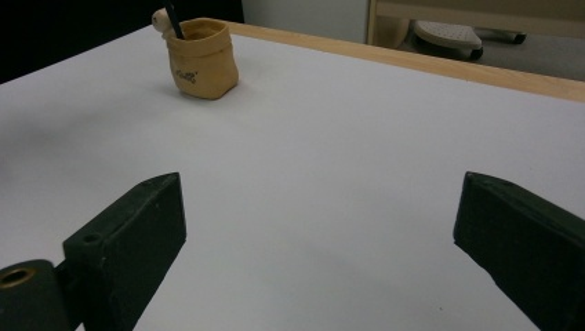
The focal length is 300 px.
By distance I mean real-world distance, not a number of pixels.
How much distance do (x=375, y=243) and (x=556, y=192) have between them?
0.153 meters

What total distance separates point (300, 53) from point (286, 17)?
4.022 feet

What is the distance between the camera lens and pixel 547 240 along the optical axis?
0.066m

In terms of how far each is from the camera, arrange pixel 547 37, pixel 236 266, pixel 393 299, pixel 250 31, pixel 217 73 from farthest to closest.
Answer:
1. pixel 547 37
2. pixel 250 31
3. pixel 217 73
4. pixel 236 266
5. pixel 393 299

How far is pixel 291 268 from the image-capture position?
0.205 meters

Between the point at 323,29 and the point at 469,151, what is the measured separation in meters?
1.403

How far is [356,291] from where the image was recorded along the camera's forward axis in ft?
0.625

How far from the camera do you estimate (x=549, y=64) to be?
60.73 inches

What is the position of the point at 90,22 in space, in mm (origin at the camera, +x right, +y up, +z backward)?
(-675, 483, -997)

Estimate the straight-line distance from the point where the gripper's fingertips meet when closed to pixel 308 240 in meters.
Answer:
0.118

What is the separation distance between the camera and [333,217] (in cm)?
23.4

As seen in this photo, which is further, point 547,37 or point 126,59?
point 547,37

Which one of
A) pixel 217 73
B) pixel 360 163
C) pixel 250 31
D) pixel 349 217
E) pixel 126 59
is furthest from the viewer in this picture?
pixel 250 31

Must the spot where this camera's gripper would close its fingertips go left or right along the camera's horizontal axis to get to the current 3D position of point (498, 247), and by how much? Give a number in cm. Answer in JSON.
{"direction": "right", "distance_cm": 4.7}

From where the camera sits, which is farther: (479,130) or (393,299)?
(479,130)

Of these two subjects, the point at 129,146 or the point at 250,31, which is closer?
the point at 129,146

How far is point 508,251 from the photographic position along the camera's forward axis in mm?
77

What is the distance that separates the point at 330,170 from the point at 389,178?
0.052 m

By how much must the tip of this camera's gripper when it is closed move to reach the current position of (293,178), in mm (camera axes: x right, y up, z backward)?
(-7, -3, -156)

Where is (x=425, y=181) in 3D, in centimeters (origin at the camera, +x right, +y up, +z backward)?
(11.4, -1.3, -25.3)

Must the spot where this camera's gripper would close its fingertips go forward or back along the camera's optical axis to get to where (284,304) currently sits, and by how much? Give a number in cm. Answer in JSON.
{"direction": "forward", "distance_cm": 7.6}

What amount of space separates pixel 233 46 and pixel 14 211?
0.372 meters

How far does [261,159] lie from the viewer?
290mm

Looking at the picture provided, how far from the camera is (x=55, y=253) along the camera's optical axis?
0.230 m

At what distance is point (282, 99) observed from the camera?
0.365 m

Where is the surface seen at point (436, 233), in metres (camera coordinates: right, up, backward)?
(0.105, -0.049, -0.216)

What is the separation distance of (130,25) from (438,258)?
4.196 ft
